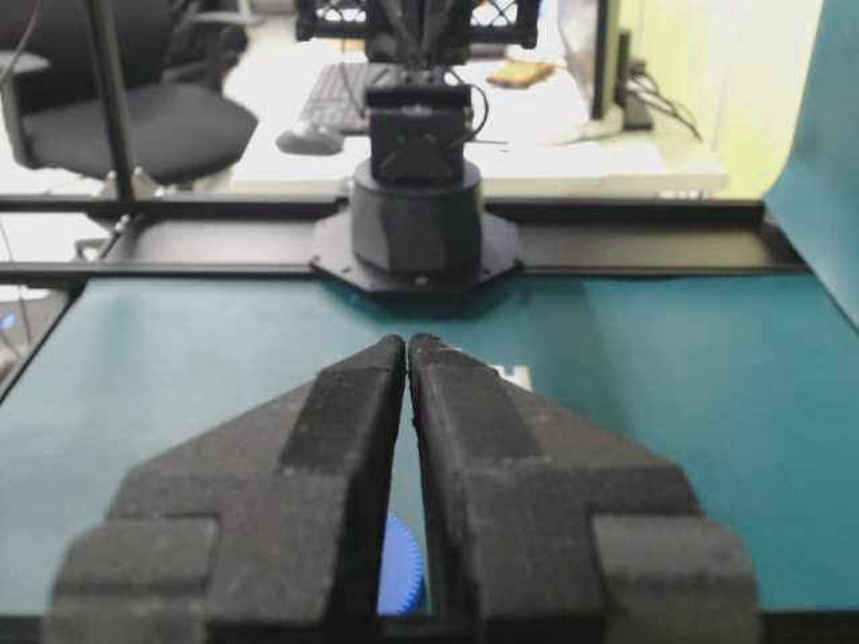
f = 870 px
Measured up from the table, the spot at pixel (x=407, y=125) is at 16.7cm.
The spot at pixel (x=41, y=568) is 0.0cm above the table.
